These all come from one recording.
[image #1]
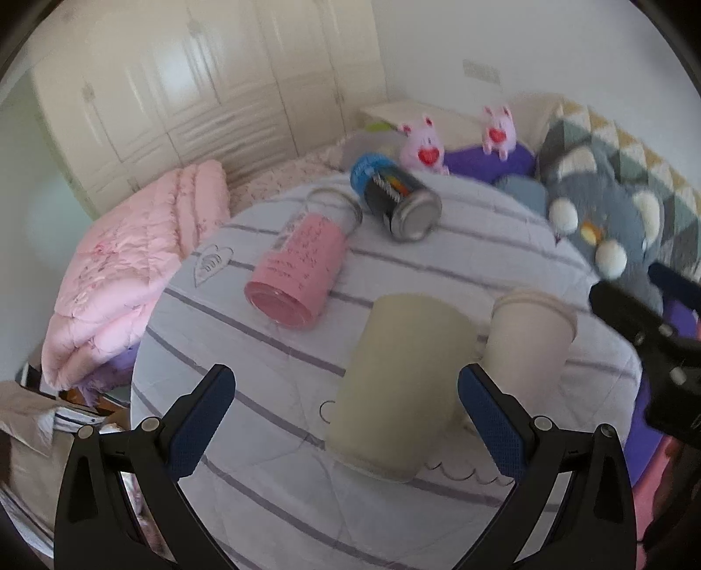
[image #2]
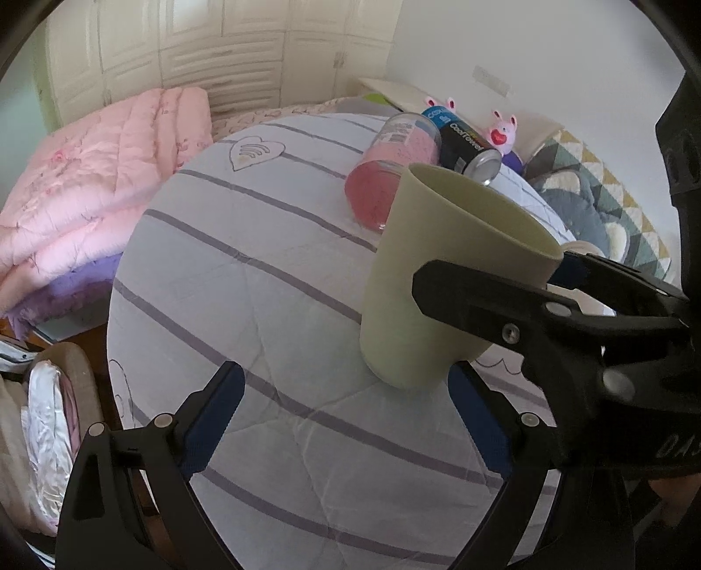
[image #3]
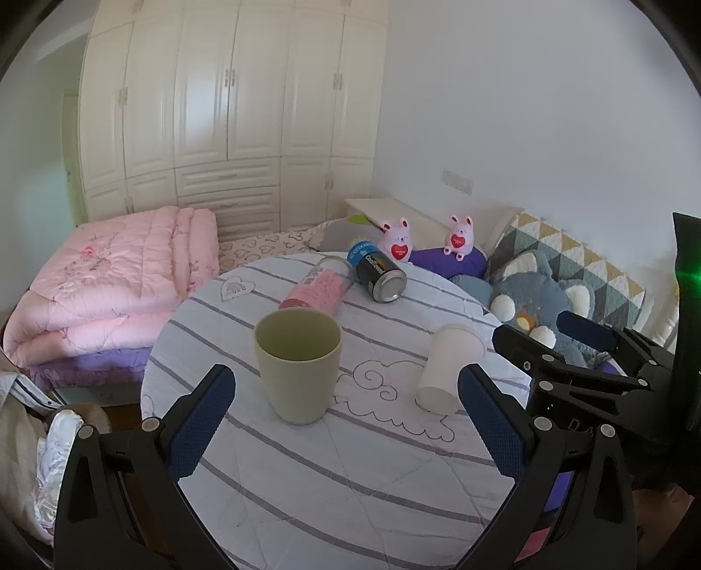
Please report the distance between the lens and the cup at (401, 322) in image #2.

about 4.3 in

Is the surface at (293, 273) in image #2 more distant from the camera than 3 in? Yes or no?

yes

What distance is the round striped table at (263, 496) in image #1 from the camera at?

about 6.1 in

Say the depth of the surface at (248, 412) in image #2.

about 5.1 in

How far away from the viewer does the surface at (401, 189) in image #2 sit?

about 3.8 in

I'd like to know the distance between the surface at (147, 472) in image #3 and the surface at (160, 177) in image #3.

about 82.1 in

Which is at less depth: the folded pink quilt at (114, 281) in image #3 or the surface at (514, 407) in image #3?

the surface at (514, 407) in image #3

